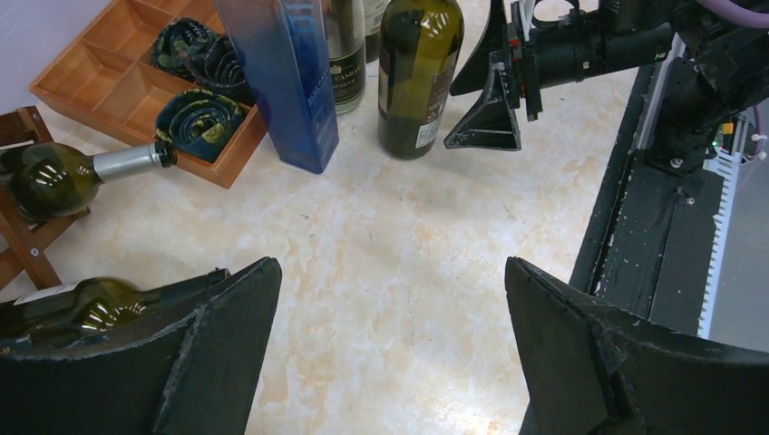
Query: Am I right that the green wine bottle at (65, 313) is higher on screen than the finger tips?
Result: no
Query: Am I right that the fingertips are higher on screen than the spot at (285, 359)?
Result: yes
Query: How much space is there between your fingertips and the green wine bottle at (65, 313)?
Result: 318 mm
